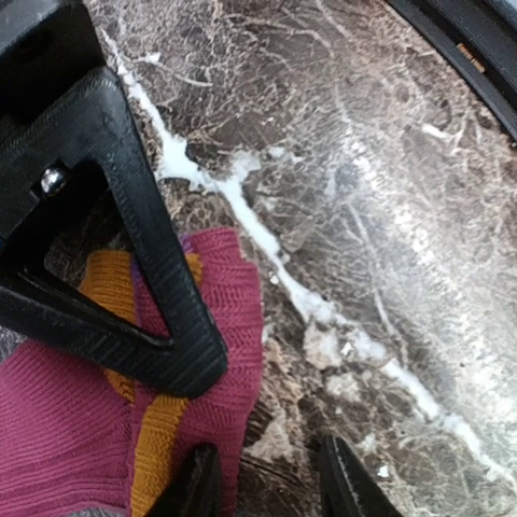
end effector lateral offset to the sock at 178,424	0.024 m to the left
